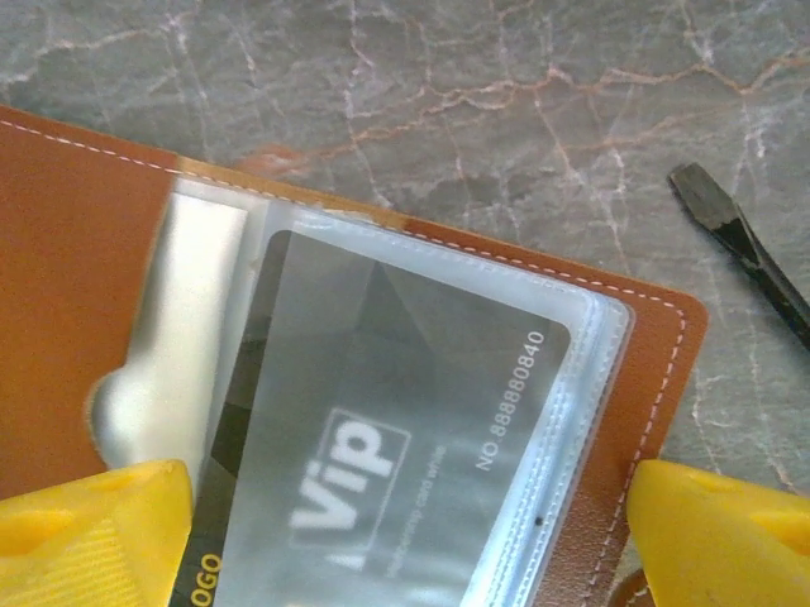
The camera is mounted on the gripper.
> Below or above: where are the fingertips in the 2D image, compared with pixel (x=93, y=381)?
The fingertips appear below pixel (x=93, y=381) in the 2D image.
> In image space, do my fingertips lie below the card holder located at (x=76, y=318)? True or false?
True.
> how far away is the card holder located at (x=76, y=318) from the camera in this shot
Somewhere near 3.8 in.
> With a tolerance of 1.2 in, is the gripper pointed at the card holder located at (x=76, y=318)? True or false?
false
